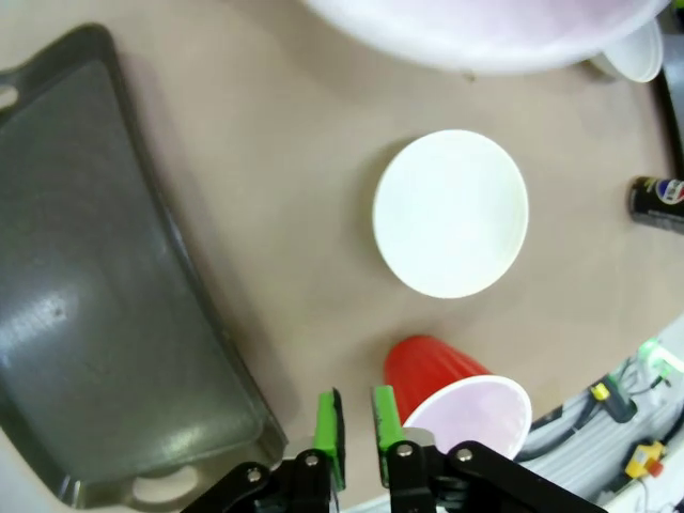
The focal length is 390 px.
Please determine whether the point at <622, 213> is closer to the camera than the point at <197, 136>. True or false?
False.
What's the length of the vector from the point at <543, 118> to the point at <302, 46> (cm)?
22.8
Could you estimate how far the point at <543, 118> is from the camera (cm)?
30.9
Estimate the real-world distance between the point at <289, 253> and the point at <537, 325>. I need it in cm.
27.5
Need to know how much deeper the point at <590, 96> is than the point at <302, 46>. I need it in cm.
6.8
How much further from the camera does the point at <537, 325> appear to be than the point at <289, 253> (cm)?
8.6
